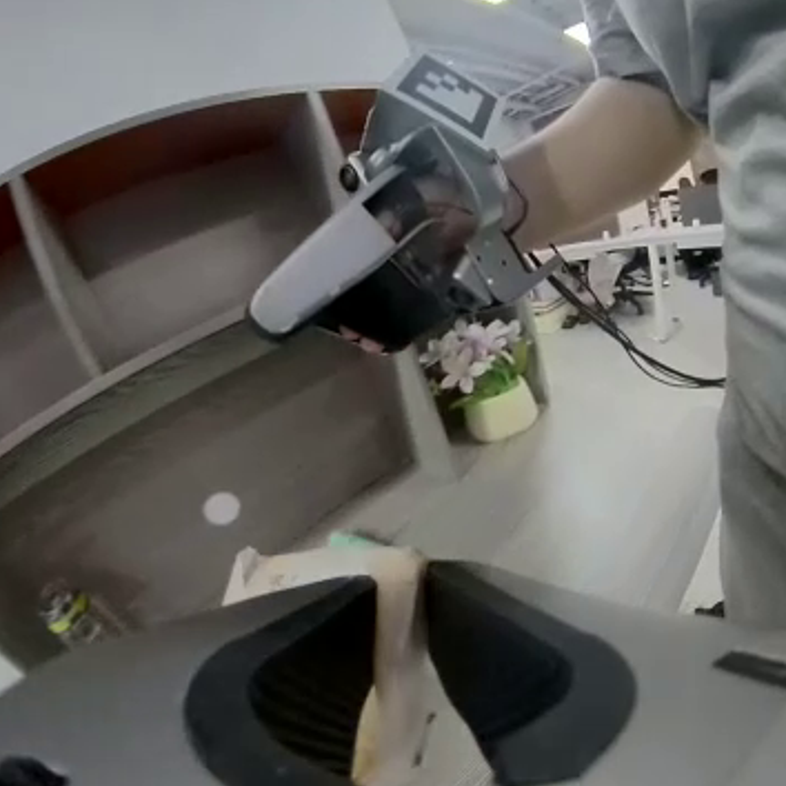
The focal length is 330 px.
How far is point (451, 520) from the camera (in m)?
0.418
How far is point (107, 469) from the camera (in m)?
0.346
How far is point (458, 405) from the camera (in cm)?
56.2
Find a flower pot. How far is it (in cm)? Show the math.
Position in the image: (491, 418)
Edge pixels: (468, 430), (535, 399)
Span in the image = √((535 - 468)² + (430 - 399)²) = 74 px
True span ≈ 12.5 cm
Depth = focal length · true span / span in the image = 330 · 12.5 / 74 = 55.7 cm
